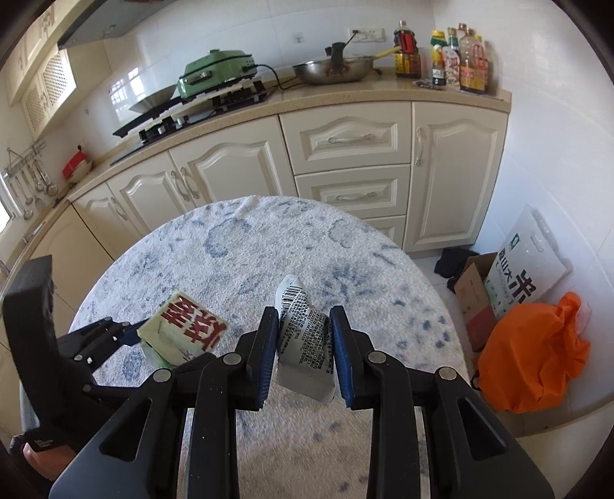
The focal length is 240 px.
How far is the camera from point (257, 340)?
0.299ft

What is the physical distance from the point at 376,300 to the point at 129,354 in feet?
0.94

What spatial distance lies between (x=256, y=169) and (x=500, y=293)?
0.92 meters

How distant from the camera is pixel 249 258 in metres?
0.28

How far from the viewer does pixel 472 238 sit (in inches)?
36.10

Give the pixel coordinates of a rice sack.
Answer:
(526, 261)

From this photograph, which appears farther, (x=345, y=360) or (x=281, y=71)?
(x=281, y=71)

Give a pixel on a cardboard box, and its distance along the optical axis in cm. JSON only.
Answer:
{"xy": [476, 299], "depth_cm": 70.4}

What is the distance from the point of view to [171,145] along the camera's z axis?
0.65m

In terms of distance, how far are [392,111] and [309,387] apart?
0.71 m

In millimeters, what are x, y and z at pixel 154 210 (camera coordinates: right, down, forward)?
(-621, -177, 854)

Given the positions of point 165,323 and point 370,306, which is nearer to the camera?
point 165,323

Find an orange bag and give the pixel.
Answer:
(537, 353)

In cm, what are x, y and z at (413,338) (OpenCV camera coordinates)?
(9.4, 7.2, 17.3)

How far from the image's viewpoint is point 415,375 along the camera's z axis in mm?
72

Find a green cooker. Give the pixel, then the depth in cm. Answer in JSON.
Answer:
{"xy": [215, 73], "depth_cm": 56.4}

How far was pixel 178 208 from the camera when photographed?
0.85 m

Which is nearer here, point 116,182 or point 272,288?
point 272,288

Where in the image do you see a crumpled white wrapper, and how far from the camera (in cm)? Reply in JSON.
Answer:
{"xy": [303, 338], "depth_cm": 11.7}

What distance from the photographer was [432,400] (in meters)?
0.06

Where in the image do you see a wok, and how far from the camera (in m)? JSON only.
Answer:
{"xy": [334, 69], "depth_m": 0.605}

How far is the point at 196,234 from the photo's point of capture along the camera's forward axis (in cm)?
33.9

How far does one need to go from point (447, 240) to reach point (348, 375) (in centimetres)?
108.5
